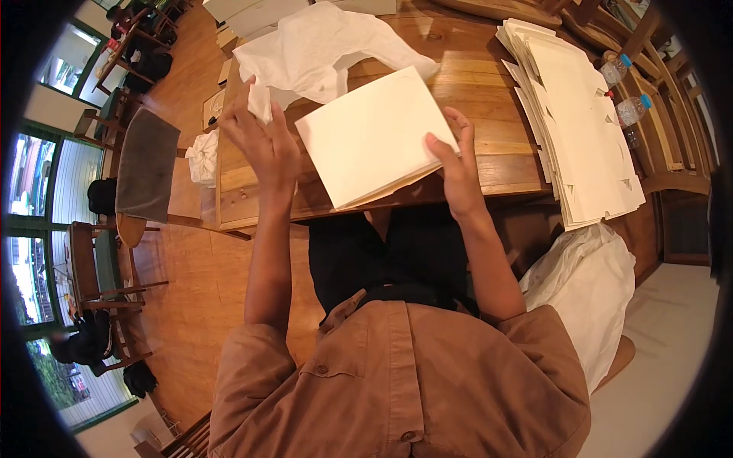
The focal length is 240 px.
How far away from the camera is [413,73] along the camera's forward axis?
229 millimetres

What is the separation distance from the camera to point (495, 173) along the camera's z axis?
12.99 inches

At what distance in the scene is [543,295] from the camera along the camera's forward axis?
0.394 metres

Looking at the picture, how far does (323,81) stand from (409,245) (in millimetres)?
434

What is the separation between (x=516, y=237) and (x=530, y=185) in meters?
0.326

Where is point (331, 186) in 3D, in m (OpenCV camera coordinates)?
(-0.041, -0.046, 0.267)

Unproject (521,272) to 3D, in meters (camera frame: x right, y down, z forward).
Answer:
(0.440, 0.131, 0.560)

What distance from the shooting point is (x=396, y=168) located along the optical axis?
256mm

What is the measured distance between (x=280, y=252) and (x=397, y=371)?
21.6 cm

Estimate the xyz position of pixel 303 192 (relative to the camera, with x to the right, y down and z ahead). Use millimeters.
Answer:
(-102, -54, 362)

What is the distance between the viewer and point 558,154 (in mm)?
280

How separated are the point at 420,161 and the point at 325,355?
0.857 ft

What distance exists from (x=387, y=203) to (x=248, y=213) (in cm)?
23.3

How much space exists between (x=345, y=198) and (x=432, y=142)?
0.385 ft

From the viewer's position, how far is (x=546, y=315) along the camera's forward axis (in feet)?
0.892

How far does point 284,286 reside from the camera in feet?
1.102

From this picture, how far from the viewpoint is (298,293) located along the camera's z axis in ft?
3.720

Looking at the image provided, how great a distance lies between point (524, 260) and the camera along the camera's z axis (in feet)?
1.854
